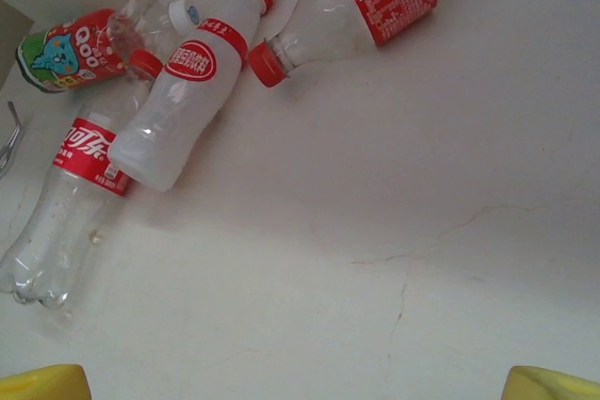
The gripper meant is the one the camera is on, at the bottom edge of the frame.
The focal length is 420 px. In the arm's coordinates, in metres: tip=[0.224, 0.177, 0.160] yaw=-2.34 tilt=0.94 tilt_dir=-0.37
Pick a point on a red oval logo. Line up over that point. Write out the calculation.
Red oval logo: at (191, 62)
Spot straight below the gripper: (428, 395)
Offset right in the image ≈ -0.140 m
Offset up in the image ≈ 0.240 m
Image right, in the arm's axes = (cos(yaw), sin(yaw)) = (cos(-2.34), sin(-2.34)) = (-0.696, -0.718)
Image up, in the arm's axes = (-sin(yaw), cos(yaw)) = (0.718, -0.696)
Move = offset right * image right + offset up * image up = -0.140 * (-0.696, -0.718) + 0.240 * (0.718, -0.696) = (0.270, -0.067) m
Target = tip + move = (0.224, 0.177) + (0.270, -0.067) = (0.494, 0.110) m
Length of the move = sqrt(0.270^2 + (-0.067)^2) = 0.278 m
Lined up already (within 0.02 m)? 0.278 >= 0.02, so no
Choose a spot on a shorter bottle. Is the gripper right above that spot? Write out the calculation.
Shorter bottle: at (340, 19)
Spot straight below the gripper: (428, 395)
Offset right in the image ≈ -0.023 m
Offset up in the image ≈ 0.238 m
Image right, in the arm's axes = (cos(yaw), sin(yaw)) = (cos(-2.34), sin(-2.34)) = (-0.696, -0.718)
Image up, in the arm's axes = (-sin(yaw), cos(yaw)) = (0.718, -0.696)
Move = offset right * image right + offset up * image up = -0.023 * (-0.696, -0.718) + 0.238 * (0.718, -0.696) = (0.187, -0.149) m
Target = tip + move = (0.224, 0.177) + (0.187, -0.149) = (0.411, 0.028) m
Length of the move = sqrt(0.187^2 + (-0.149)^2) = 0.239 m
Lined up (within 0.02 m)? 0.239 >= 0.02, so no
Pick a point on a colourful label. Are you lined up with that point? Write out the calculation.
Colourful label: at (82, 157)
Spot straight below the gripper: (428, 395)
Offset right in the image ≈ -0.247 m
Offset up in the image ≈ 0.185 m
Image right, in the arm's axes = (cos(yaw), sin(yaw)) = (cos(-2.34), sin(-2.34)) = (-0.696, -0.718)
Image up, in the arm's axes = (-sin(yaw), cos(yaw)) = (0.718, -0.696)
Move = offset right * image right + offset up * image up = -0.247 * (-0.696, -0.718) + 0.185 * (0.718, -0.696) = (0.305, 0.049) m
Target = tip + move = (0.224, 0.177) + (0.305, 0.049) = (0.529, 0.226) m
Length of the move = sqrt(0.305^2 + 0.049^2) = 0.309 m
Lined up (within 0.02 m)? 0.309 >= 0.02, so no
